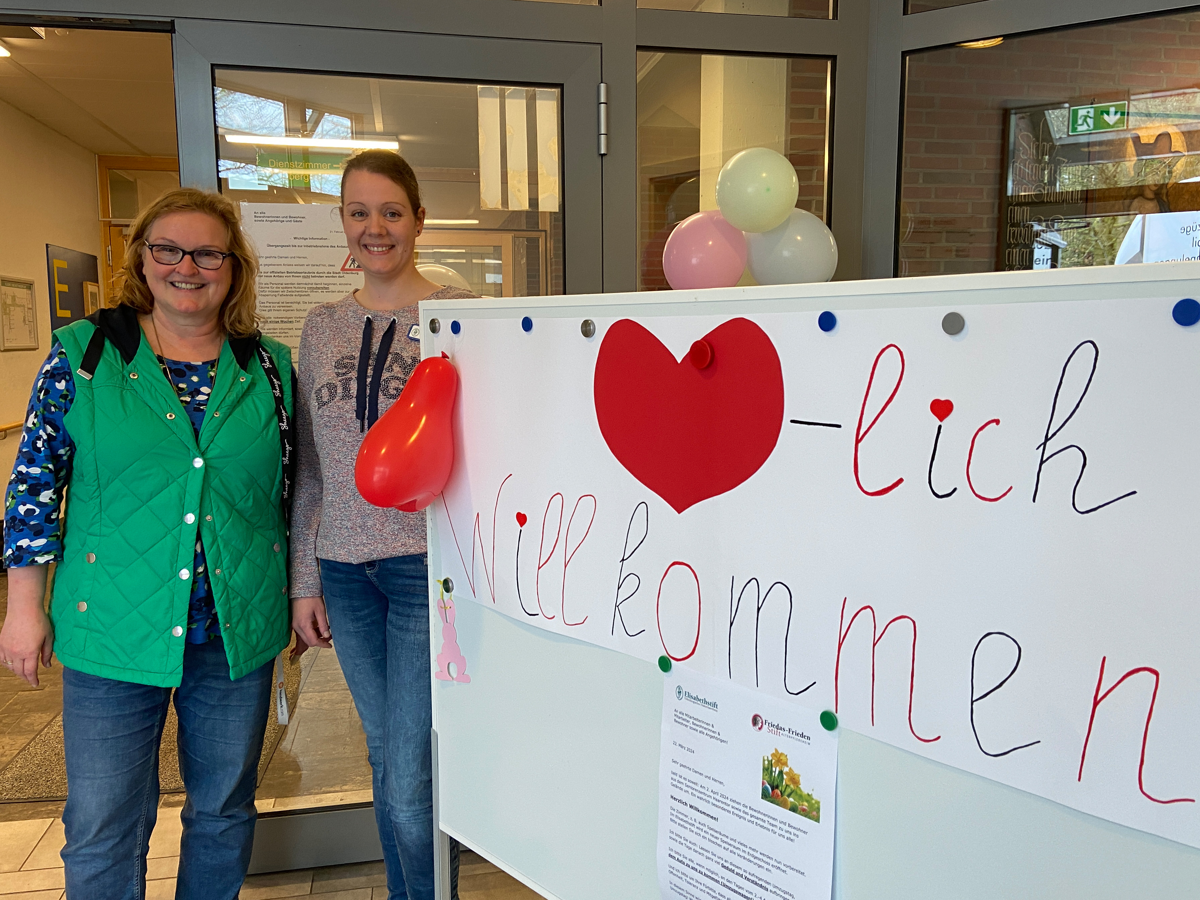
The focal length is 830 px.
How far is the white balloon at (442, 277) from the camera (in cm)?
203.7
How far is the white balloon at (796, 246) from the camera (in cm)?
146.3
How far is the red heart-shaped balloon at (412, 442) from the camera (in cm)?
117.2
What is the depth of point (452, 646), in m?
1.271
